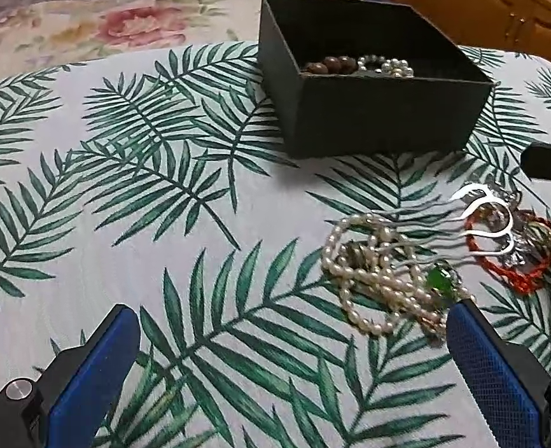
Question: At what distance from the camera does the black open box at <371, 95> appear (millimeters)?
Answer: The camera is 198 millimetres from the black open box at <371, 95>.

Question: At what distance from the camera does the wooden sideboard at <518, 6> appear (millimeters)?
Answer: The camera is 1133 millimetres from the wooden sideboard at <518, 6>.

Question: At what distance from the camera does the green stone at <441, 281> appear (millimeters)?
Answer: The camera is 175 millimetres from the green stone at <441, 281>.

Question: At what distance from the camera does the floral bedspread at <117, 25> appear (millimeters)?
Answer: The camera is 982 millimetres from the floral bedspread at <117, 25>.

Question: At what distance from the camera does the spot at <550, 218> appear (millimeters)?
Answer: The camera is 213 millimetres from the spot at <550, 218>.

